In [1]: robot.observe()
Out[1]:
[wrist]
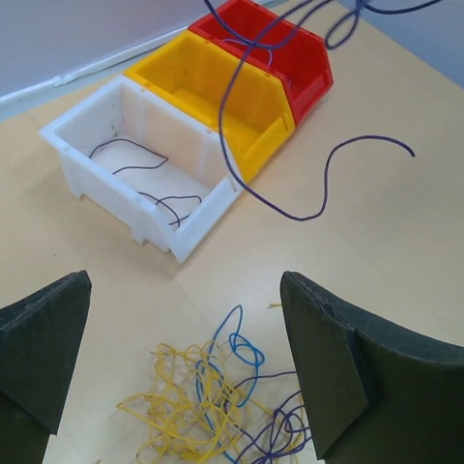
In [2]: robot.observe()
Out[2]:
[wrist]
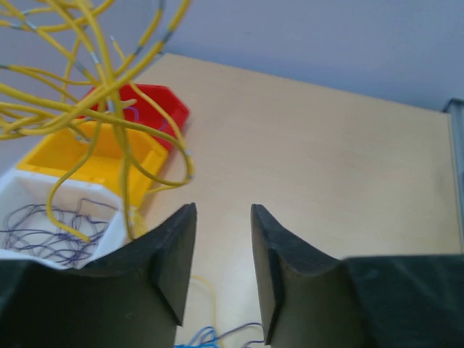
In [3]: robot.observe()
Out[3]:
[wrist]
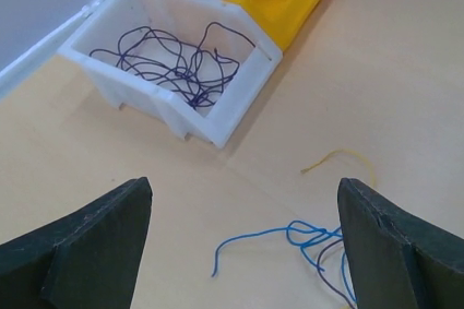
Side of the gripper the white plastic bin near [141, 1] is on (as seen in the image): left
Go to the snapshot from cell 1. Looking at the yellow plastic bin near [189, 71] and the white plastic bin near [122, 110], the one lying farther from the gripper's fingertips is the yellow plastic bin.
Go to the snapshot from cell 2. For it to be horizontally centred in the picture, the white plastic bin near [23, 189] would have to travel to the right.
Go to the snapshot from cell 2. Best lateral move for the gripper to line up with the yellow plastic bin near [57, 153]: left.
